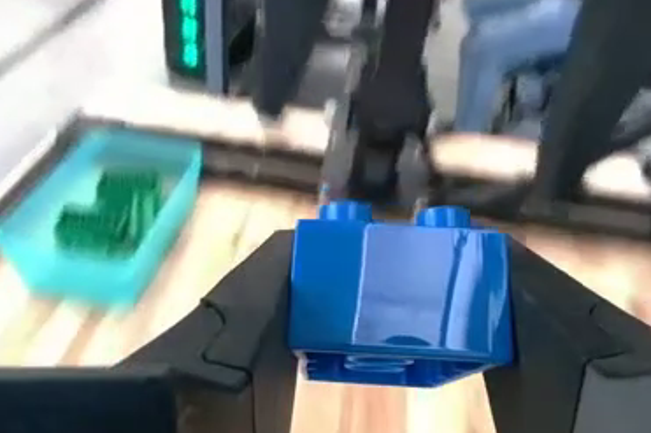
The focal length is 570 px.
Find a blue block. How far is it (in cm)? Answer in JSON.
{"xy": [402, 323], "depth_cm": 8.1}
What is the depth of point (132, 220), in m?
0.58
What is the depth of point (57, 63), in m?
2.73
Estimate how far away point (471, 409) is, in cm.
45.9
